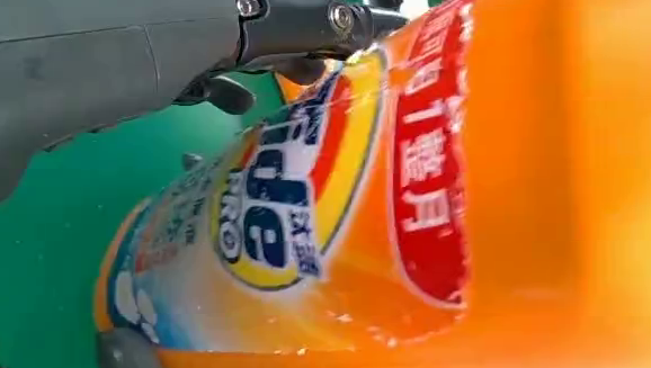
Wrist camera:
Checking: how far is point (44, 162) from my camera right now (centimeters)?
30.2 centimeters
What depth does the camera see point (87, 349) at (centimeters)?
31.6 centimeters
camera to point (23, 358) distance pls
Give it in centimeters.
27.3 centimeters
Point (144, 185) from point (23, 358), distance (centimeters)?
15.1 centimeters
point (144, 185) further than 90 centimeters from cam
nope
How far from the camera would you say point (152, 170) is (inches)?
15.3 inches
